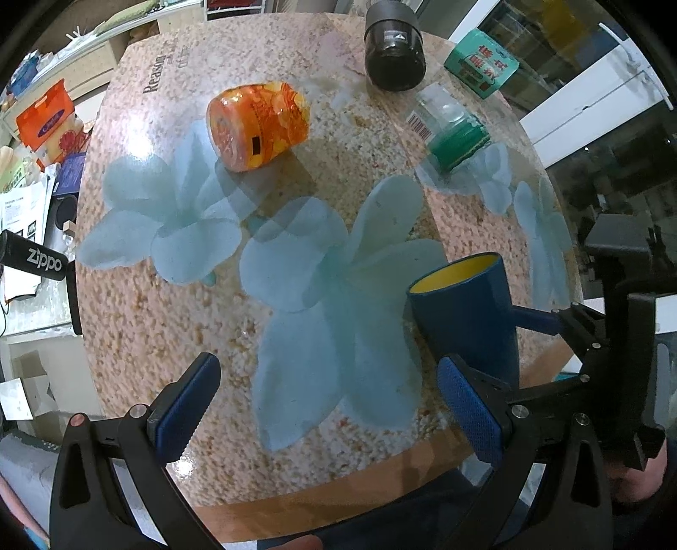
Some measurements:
- Depth ordering question: the spot at column 355, row 248 in front of the dark blue cup seen at column 466, row 313 relative to the camera?
- nope
- What distance is the spot at column 443, row 101 from the camera at? Reply in plain English.
- Maybe 182 mm.
- Let me know the depth of the orange jar seen at column 257, row 127. Reply in plain English.
- Roughly 136 mm from the viewpoint.
- Is the spot at column 240, row 105 farther from the camera than the round floral table seen at column 296, row 473, or is it the other way around? Reply in plain English.
- The farther one is the round floral table seen at column 296, row 473.
- Would you say the spot at column 538, row 348 is behind the spot at column 402, row 254, depth-wise, from the camera's view?
- yep
- Estimate how far from the lens the green label seen at column 452, row 127 is. Reply in plain English.
- Roughly 186 mm.
